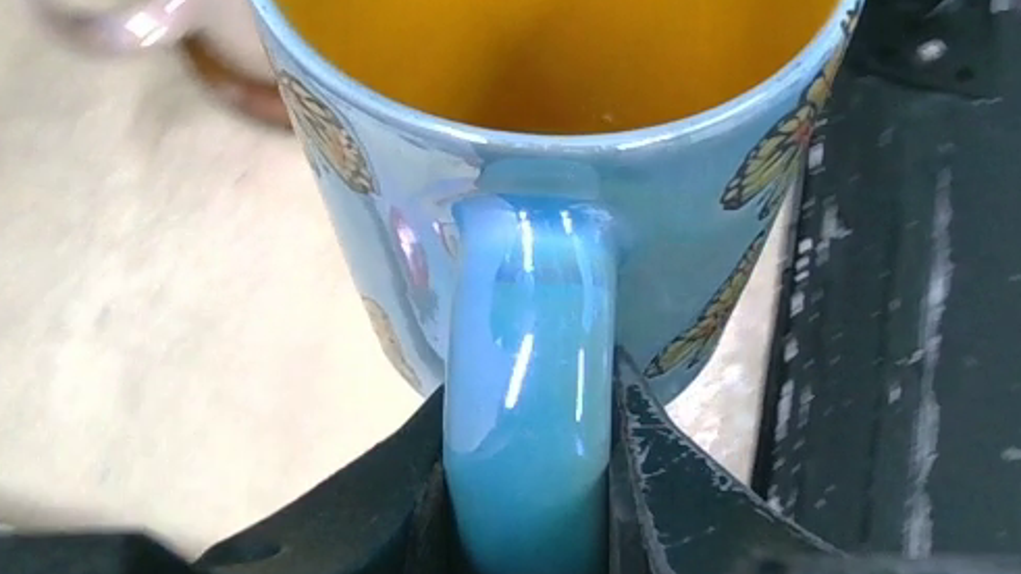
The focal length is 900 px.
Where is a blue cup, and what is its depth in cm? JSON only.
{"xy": [556, 63], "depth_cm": 18.4}
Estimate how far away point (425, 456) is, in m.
0.099
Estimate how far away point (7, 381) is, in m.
0.318
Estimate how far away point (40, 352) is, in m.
0.323
